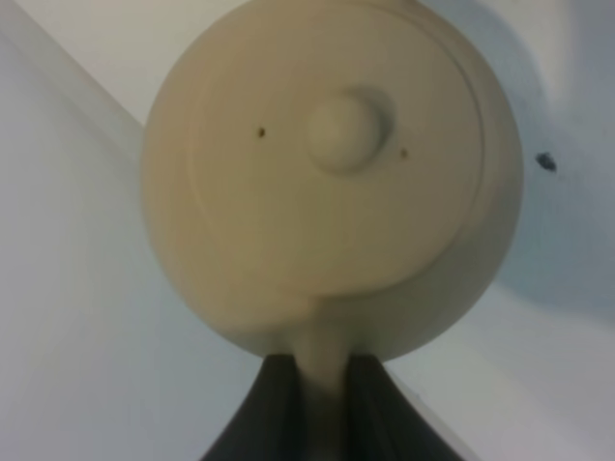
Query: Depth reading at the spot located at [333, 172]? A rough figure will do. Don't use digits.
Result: one hundred ten millimetres
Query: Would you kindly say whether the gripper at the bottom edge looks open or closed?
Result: Mostly closed.
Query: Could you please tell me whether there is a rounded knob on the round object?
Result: Yes, there is.
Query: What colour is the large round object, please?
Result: The large round object is beige.
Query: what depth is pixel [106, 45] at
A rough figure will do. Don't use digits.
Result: two hundred sixty-six millimetres
